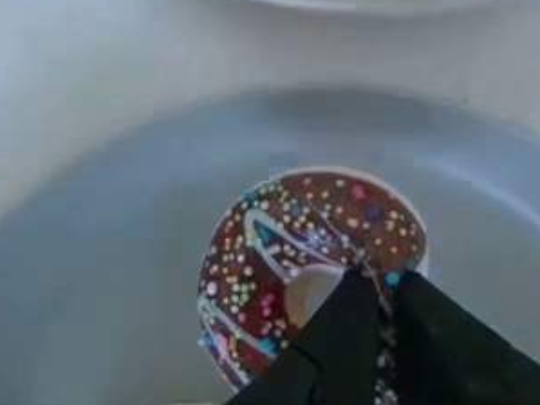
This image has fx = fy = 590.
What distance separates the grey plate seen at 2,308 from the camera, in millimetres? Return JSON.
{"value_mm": 129}
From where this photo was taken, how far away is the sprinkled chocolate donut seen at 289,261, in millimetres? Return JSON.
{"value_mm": 120}
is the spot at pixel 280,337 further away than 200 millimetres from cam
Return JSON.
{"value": false}
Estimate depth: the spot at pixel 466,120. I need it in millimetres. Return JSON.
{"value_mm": 132}
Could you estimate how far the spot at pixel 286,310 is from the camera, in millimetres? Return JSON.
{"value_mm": 122}
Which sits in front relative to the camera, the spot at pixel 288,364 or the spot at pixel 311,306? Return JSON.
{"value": "spot at pixel 288,364"}
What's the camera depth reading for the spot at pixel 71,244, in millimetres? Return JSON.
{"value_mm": 133}
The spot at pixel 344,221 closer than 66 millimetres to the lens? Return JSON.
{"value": false}
